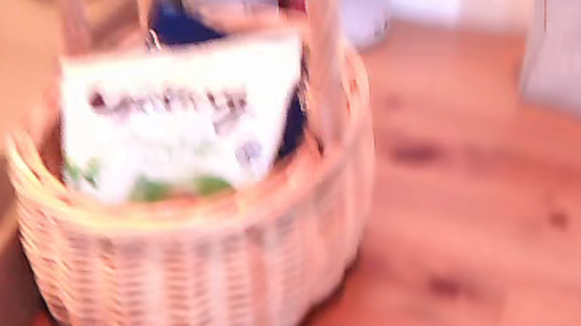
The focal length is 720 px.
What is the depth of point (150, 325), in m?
0.362
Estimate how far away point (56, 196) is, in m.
0.337
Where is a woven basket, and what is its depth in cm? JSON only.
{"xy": [150, 282], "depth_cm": 34.2}
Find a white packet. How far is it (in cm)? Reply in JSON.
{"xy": [185, 120], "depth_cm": 33.8}
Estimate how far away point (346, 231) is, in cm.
38.0
